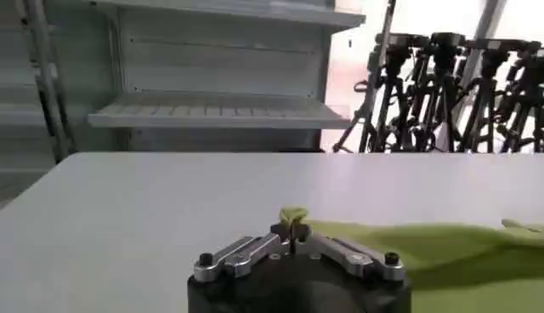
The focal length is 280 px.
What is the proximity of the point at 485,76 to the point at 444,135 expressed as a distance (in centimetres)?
34.0

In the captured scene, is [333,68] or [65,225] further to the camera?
[333,68]

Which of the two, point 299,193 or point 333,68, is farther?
point 333,68

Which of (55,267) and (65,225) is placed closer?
(55,267)

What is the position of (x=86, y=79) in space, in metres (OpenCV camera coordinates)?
(-0.716, -0.301, 1.081)

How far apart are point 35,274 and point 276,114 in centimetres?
87.6

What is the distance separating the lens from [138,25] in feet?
3.63

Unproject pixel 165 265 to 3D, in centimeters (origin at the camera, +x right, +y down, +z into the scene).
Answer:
(-10.1, 10.4, 26.8)

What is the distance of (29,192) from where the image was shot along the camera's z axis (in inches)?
14.07

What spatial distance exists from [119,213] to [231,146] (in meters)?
1.00

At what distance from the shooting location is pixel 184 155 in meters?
0.50

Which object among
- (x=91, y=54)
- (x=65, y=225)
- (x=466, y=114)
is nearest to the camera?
(x=65, y=225)

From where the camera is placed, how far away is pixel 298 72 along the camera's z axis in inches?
51.17

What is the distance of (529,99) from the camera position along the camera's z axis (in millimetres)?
1419

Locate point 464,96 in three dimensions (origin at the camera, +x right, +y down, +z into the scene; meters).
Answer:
(1.013, -0.315, 1.452)

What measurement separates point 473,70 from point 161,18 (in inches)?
59.53

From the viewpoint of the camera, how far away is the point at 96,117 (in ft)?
2.88

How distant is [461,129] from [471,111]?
169 millimetres

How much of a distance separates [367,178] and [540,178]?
35.7 centimetres

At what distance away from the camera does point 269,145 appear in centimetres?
136.5

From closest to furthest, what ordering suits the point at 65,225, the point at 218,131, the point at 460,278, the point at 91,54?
1. the point at 460,278
2. the point at 65,225
3. the point at 91,54
4. the point at 218,131

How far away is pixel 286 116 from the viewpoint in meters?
1.04

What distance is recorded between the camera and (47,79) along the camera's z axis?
72.0 centimetres
